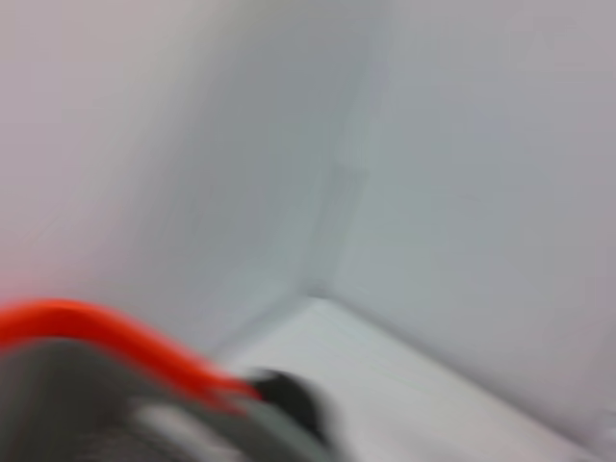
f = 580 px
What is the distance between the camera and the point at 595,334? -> I'd say 71.1 centimetres.
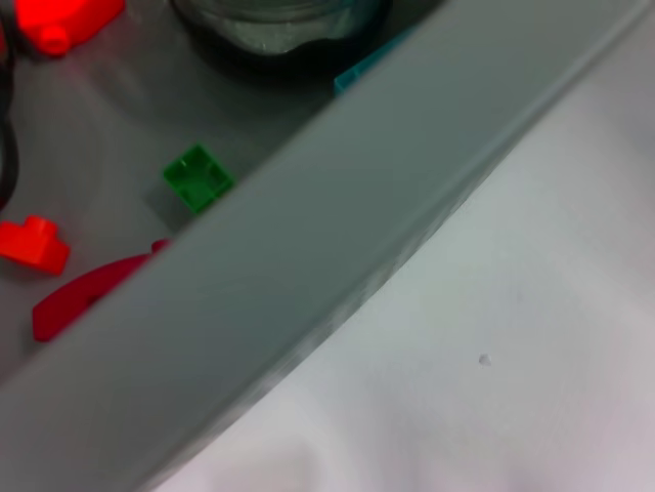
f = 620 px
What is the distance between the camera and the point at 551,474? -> I'd say 18.5 centimetres.
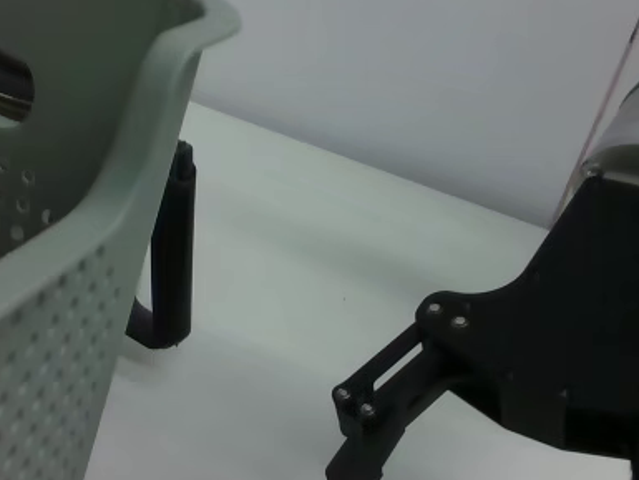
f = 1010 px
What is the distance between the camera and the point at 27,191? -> I'd say 31.6 centimetres.
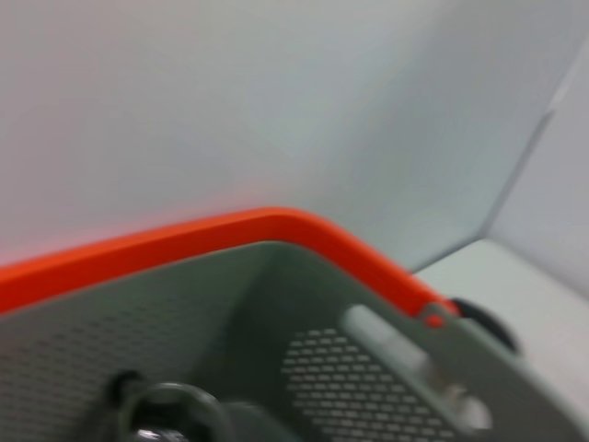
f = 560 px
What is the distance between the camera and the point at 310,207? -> I'd say 45.5 centimetres.
